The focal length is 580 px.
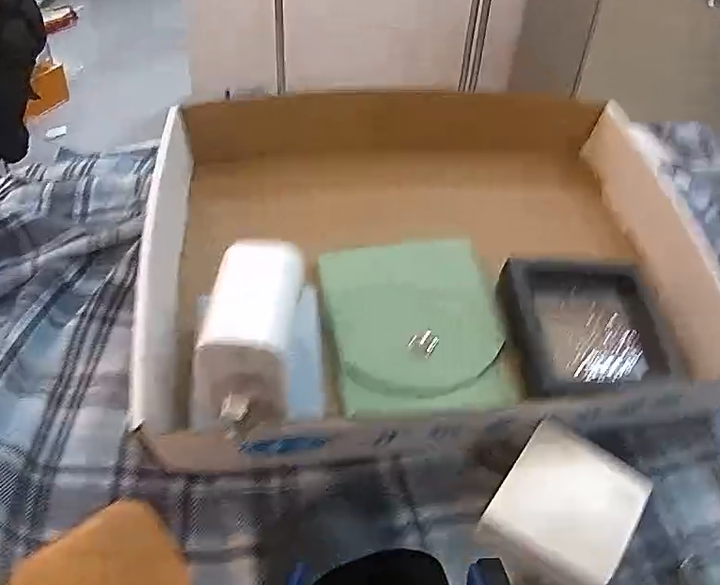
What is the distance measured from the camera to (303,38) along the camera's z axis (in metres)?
1.545

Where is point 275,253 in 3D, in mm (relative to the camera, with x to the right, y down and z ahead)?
(-27, -13, 184)

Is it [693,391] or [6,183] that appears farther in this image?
[6,183]

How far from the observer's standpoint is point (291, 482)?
19.7cm

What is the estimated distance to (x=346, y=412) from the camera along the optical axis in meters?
0.214

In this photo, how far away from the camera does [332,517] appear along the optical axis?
0.180 meters

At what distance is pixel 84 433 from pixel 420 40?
159.7cm

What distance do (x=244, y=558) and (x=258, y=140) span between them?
0.212 metres

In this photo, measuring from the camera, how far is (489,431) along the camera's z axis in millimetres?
197

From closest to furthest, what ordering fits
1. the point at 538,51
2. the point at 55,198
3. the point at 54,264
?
the point at 54,264, the point at 55,198, the point at 538,51

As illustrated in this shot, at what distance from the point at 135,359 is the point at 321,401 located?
6.7cm

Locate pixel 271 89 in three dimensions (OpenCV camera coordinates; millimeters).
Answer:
(-265, -622, 1663)

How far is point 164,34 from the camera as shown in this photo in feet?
7.658

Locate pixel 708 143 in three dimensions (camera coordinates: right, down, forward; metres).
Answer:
(0.259, -0.129, 0.377)

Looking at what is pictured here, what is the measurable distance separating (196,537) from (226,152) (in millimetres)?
202

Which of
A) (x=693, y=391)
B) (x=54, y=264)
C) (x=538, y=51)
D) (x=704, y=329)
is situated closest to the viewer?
(x=693, y=391)

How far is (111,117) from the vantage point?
1.821 meters

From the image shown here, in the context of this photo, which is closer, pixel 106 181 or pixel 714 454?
pixel 714 454

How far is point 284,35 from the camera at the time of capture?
153.0cm

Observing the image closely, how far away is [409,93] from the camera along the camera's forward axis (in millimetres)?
296

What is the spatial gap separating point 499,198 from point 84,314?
0.705ft

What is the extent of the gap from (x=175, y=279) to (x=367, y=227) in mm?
94
